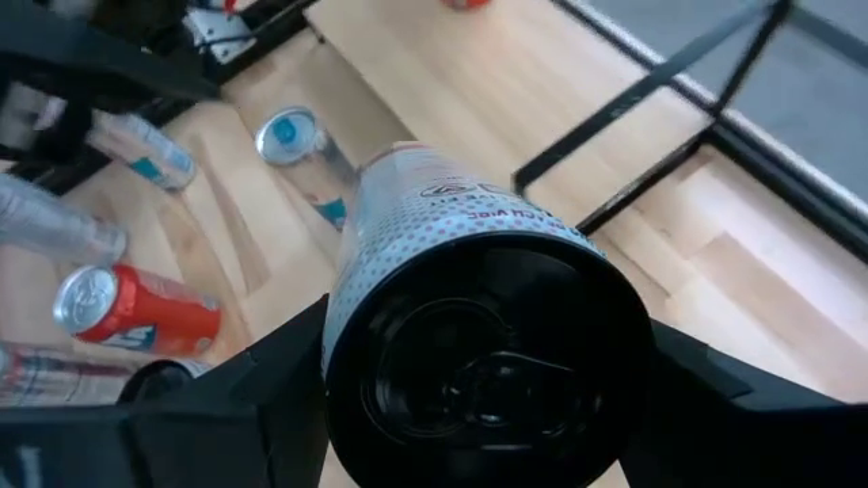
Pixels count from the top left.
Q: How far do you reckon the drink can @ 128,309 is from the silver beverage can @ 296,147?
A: 17.9 centimeters
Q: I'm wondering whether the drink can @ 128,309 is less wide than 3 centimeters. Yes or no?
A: No
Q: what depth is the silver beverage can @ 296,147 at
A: 32.8 centimeters
